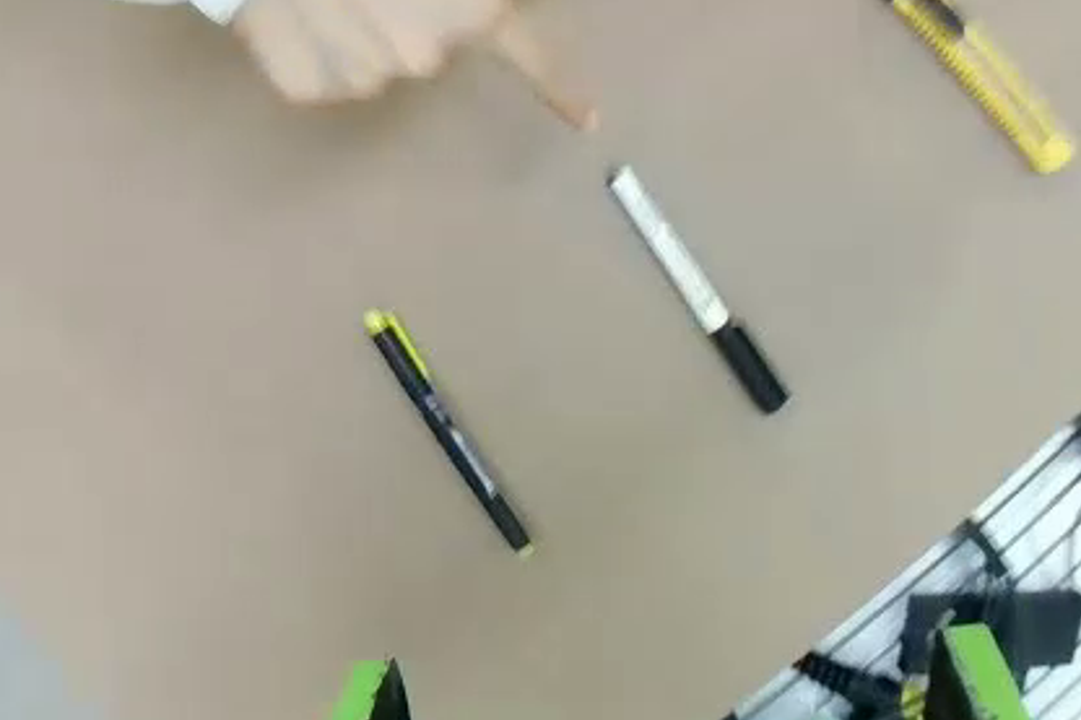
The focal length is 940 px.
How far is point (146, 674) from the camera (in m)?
0.436
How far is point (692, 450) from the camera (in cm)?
45.1
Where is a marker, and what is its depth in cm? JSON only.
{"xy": [721, 328], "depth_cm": 43.7}
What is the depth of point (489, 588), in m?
0.449
